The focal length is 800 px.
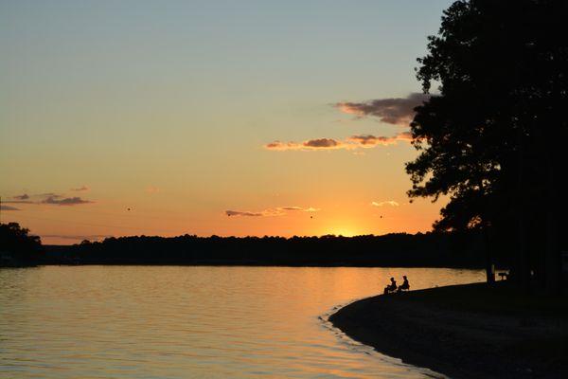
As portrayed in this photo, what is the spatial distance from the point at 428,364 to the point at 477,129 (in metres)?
28.9

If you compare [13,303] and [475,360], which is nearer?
[475,360]

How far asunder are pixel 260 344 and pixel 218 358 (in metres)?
6.10

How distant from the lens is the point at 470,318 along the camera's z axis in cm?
4131

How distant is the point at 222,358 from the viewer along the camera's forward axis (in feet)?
114

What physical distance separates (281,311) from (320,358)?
32141mm

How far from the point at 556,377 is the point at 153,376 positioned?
551 inches

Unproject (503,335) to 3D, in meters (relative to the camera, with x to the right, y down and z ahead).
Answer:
(9.06, 6.05, 33.16)

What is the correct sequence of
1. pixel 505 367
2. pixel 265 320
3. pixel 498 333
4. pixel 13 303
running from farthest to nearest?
pixel 13 303 → pixel 265 320 → pixel 498 333 → pixel 505 367

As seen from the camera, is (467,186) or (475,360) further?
(467,186)

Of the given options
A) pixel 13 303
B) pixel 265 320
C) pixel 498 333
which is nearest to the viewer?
pixel 498 333

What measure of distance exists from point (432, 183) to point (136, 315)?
25.6 m

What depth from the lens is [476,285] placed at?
3066 inches

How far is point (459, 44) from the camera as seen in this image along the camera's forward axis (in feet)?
175

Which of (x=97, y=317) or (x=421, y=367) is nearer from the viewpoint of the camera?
(x=421, y=367)

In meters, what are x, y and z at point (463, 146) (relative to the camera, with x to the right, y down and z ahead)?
(13.56, -3.26, 60.62)

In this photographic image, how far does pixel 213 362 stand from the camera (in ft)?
110

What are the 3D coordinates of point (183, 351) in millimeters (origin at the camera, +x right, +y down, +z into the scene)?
(-4678, 7533, 37219)

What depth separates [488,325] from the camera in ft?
123

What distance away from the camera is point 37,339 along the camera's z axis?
41.8 metres

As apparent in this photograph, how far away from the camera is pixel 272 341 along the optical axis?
138ft

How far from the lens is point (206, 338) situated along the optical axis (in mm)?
43375

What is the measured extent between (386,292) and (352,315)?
52.0 feet
